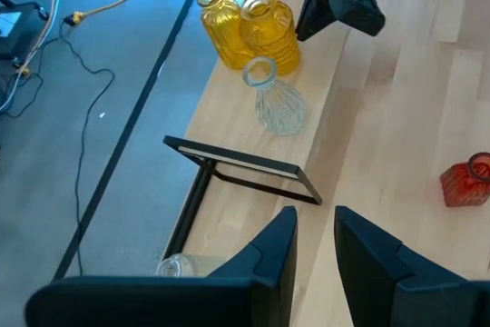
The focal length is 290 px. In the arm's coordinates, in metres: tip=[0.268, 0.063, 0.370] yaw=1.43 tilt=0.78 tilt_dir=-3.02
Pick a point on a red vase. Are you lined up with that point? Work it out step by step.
Red vase: pixel (468, 178)
Going straight down, the gripper lands at: (357, 271)
Error right in the picture ≈ 0.157 m
Error up in the picture ≈ 0.107 m
Picture right, in the arm's axes = (cos(yaw), sin(yaw)) = (cos(1.43), sin(1.43)) = (0.140, 0.990)
Picture up, in the arm's axes = (-sin(yaw), cos(yaw)) = (-0.990, 0.140)
Move = error right * picture right + error up * picture up = 0.157 * (0.140, 0.990) + 0.107 * (-0.990, 0.140) = (-0.084, 0.170) m
Goal = tip + move = (0.268, 0.063) + (-0.084, 0.170) = (0.184, 0.233) m
Distance to move = sqrt((-0.084)^2 + 0.170^2) = 0.190 m
Lined up (within 0.02 m)? 0.190 >= 0.02, so no
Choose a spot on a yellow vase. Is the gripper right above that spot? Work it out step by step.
Yellow vase: pixel (220, 13)
Going straight down, the gripper lands at: (357, 271)
Error right in the picture ≈ -0.132 m
Error up in the picture ≈ 0.303 m
Picture right, in the arm's axes = (cos(yaw), sin(yaw)) = (cos(1.43), sin(1.43)) = (0.140, 0.990)
Picture up, in the arm's axes = (-sin(yaw), cos(yaw)) = (-0.990, 0.140)
Move = error right * picture right + error up * picture up = -0.132 * (0.140, 0.990) + 0.303 * (-0.990, 0.140) = (-0.318, -0.088) m
Goal = tip + move = (0.268, 0.063) + (-0.318, -0.088) = (-0.050, -0.025) m
Distance to move = sqrt((-0.318)^2 + (-0.088)^2) = 0.330 m
Lined up (within 0.02 m)? 0.330 >= 0.02, so no
